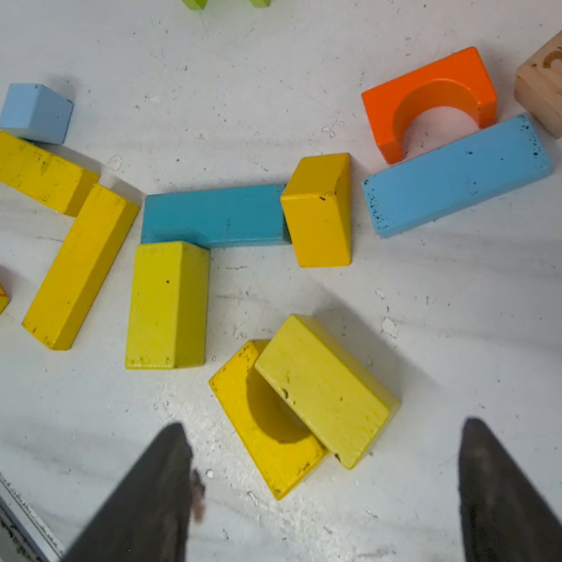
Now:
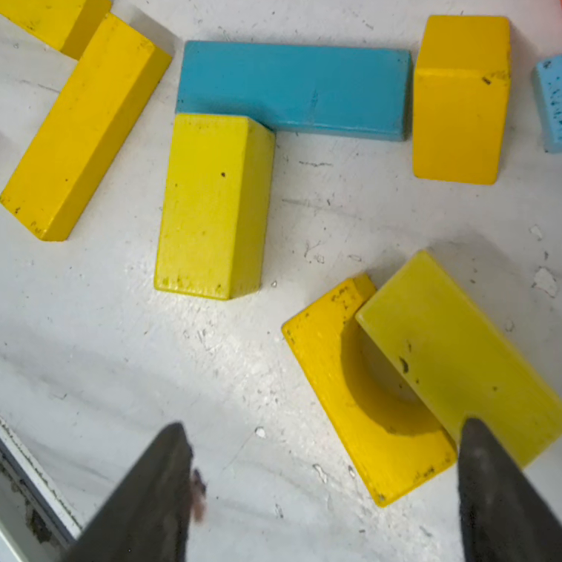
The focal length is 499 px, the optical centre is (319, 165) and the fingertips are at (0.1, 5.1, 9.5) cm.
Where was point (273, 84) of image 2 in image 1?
[201, 217]
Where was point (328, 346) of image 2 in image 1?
[238, 389]
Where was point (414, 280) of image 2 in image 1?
[288, 333]
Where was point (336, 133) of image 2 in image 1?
[247, 244]
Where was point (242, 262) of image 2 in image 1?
[185, 341]
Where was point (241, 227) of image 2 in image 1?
[181, 316]
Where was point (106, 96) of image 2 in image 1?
[95, 240]
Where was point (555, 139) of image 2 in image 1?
[375, 229]
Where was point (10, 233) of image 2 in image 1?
[29, 350]
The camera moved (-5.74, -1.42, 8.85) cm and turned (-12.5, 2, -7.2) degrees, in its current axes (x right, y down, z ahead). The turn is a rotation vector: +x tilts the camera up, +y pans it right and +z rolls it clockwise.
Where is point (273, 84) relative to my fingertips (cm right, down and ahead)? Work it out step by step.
Match in image 1: (201, 217)
Lens distortion: small
With the camera's turn undone = (201, 217) rotated by (12.5, -2, 7.2) degrees = (183, 91)
Parallax in x = 183 − 273 = -90 px
Pixels from centre = 183 − 319 = -136 px
Depth = (focal length × move right − pixels from centre × move ahead) ÷ parallax = (499 × (-5.74) − (-136) × 8.85) ÷ (-90) = (-2864.26 − (-1203.6)) ÷ (-90) = -1660.66 ÷ (-90) = 18.5 cm
Right of the camera ≈ -1.7 cm
Down from the camera ≈ -2.8 cm
Offset = (right, down, depth) − fingertips = (-1.7, -2.8, 18.5) − (0.1, 5.1, 9.5) = (-1.8, -7.9, 9.0) cm
Between the fingers? no
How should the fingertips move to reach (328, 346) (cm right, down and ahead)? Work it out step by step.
Match in image 1: (238, 389)
Lens distortion: small
With the camera's turn undone = (238, 389) rotated by (12.5, -2, 7.2) degrees = (207, 257)
Parallax in x = 207 − 328 = -121 px
Pixels from centre = 207 − 319 = -112 px
Depth = (focal length × move right − pixels from centre × move ahead) ÷ parallax = (499 × (-5.74) − (-112) × 8.85) ÷ (-121) = (-2864.26 − (-991.2)) ÷ (-121) = -1873.06 ÷ (-121) = 15.5 cm
Right of the camera ≈ 0.3 cm
Down from the camera ≈ 5.3 cm
Offset = (right, down, depth) − fingertips = (0.3, 5.3, 15.5) − (0.1, 5.1, 9.5) = (0.2, 0.2, 6.0) cm
Between the fingers? no
